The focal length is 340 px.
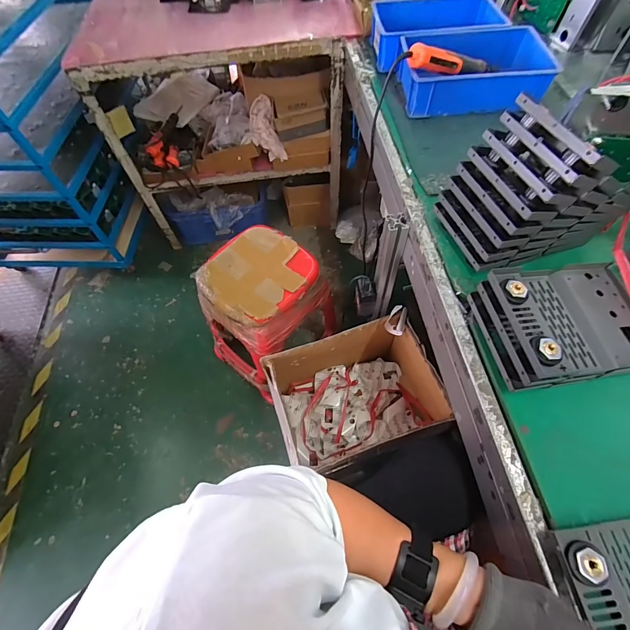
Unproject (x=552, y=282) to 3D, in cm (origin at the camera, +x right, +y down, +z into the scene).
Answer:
(34.1, -4.7, 48.9)

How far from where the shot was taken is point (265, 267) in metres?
0.919

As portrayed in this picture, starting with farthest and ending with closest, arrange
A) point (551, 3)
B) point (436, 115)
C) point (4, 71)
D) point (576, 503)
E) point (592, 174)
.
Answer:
1. point (4, 71)
2. point (551, 3)
3. point (436, 115)
4. point (592, 174)
5. point (576, 503)

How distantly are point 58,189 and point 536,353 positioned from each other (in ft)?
4.366

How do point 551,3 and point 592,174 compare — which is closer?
point 592,174

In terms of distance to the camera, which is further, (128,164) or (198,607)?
(128,164)

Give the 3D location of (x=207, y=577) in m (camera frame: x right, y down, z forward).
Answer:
(-0.049, 0.121, 0.157)

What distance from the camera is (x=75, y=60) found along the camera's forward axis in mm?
941

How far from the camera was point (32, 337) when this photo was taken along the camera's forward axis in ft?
4.416

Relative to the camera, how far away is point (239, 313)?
0.849 metres

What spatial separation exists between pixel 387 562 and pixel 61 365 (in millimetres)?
1418

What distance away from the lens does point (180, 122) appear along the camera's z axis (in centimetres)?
131.7

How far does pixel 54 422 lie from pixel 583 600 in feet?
4.804

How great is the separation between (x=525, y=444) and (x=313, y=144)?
113.5cm

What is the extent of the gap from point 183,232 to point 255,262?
2.483 feet

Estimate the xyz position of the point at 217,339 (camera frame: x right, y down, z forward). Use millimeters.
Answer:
(-329, 84, 1155)

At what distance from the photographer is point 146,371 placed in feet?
4.221

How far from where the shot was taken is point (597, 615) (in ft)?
1.180

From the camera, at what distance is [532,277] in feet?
1.632

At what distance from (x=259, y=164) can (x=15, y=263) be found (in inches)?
44.22

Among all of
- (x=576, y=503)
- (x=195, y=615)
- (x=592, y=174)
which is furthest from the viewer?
(x=592, y=174)

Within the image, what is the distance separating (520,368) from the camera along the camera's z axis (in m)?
0.423

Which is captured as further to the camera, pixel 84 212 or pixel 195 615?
pixel 84 212
